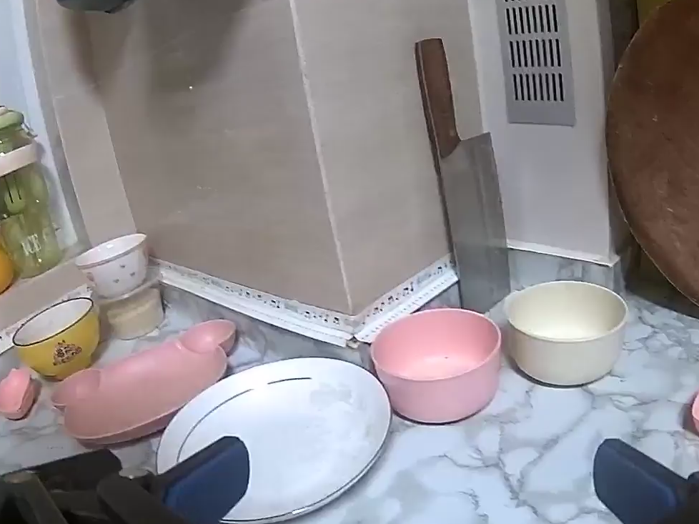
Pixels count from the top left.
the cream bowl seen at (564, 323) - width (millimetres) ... 99
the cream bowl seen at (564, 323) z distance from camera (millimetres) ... 526
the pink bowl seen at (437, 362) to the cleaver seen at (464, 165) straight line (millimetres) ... 201
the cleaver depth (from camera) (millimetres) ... 530
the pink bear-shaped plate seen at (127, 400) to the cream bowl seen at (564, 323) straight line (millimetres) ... 477
